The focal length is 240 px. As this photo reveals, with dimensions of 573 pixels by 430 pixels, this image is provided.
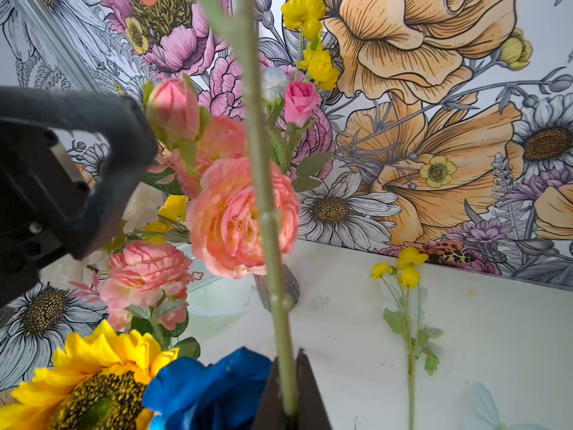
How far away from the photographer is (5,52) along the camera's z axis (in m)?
0.590

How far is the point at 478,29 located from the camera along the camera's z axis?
1.075 feet

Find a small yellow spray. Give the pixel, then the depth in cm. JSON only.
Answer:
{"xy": [405, 269], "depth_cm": 58.4}

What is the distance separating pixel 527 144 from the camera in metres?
0.383

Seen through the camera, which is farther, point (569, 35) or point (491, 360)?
point (491, 360)

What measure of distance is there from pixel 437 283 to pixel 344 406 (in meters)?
0.332

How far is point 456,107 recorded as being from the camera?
0.393m

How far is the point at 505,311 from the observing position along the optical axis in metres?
0.489

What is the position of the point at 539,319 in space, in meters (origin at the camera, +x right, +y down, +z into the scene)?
(0.498, 0.192, 0.466)

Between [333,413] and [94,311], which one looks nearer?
[333,413]

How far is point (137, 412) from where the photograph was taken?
12.7 centimetres

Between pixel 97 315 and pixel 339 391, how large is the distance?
723 millimetres

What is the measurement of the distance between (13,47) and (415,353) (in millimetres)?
1098

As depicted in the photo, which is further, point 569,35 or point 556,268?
point 556,268

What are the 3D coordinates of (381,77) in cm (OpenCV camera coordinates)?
(15.7, -21.1, 40.9)

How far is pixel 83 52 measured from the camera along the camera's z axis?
66.2 cm

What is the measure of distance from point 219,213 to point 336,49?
0.389 m

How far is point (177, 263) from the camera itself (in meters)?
0.243
